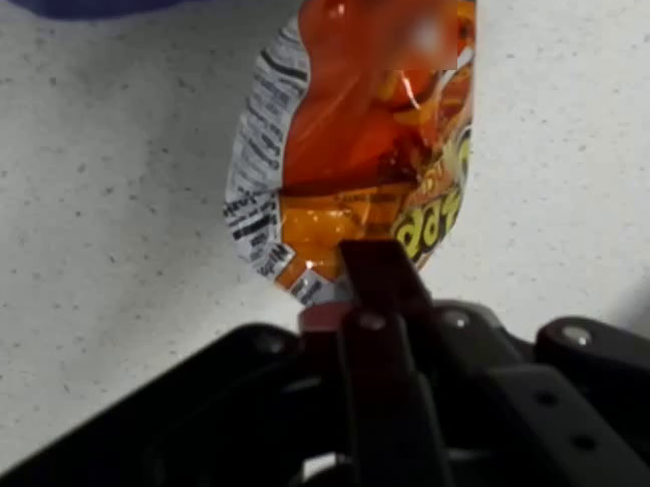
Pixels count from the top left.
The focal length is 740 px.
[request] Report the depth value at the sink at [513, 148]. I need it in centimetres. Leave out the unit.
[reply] can't see any sink
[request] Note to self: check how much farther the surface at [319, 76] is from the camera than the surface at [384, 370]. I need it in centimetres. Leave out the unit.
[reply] 5.4
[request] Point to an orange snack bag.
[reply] [353, 149]
